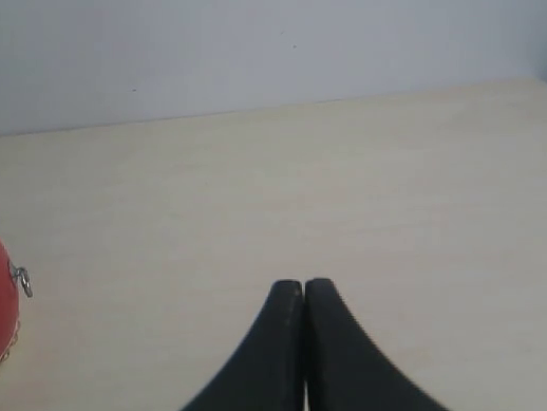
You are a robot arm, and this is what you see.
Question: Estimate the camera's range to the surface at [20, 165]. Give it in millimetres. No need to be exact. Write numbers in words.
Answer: six hundred millimetres

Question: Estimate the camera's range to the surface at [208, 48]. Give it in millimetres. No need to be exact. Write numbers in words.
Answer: six hundred twenty-six millimetres

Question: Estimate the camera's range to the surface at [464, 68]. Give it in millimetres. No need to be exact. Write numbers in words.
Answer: six hundred sixty-eight millimetres

